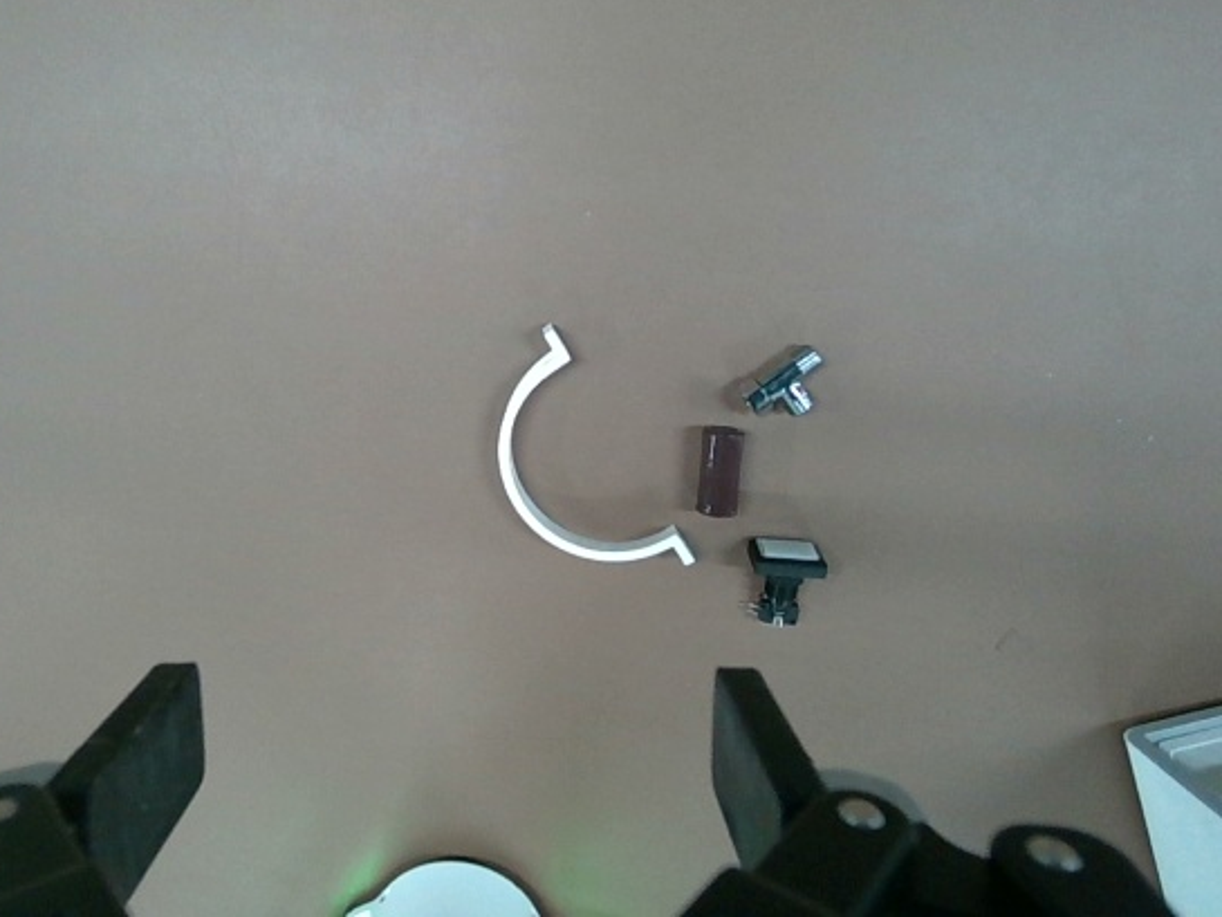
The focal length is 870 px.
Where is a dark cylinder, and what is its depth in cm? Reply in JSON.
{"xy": [720, 451], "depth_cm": 61.1}
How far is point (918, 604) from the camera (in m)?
0.641
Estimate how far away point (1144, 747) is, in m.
0.616
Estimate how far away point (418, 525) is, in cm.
66.0
